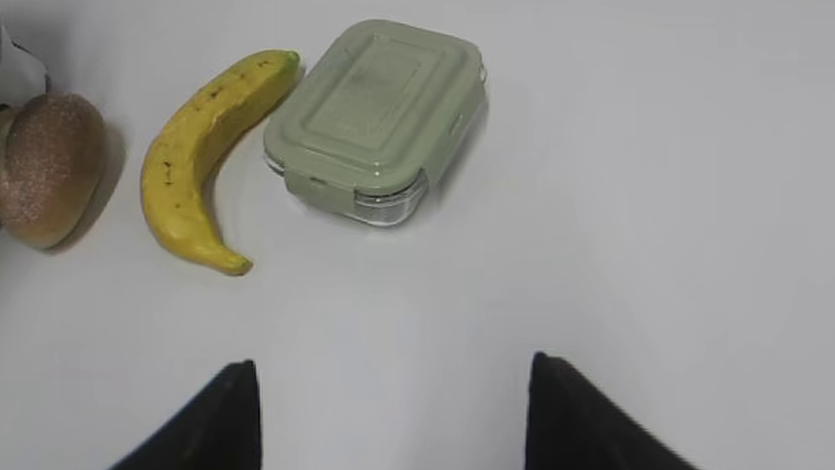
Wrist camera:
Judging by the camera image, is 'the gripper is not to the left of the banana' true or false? true
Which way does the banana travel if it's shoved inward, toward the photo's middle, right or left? right
